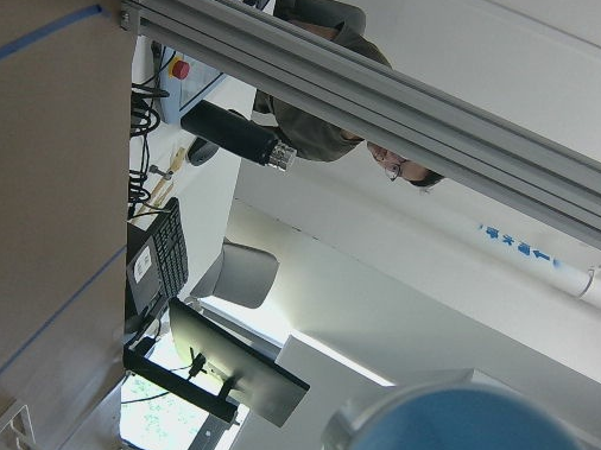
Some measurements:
Pixel <533, 325> further away than pixel <203, 255>? yes
Does pixel <520, 287> appear closer to the camera than pixel <188, 207> in this picture? no
Would you say pixel <442, 233> sits under 4 m away from the camera? yes
Ranking pixel <62, 312> and pixel <425, 235> by distance from the camera, which comes out farther? pixel <425, 235>
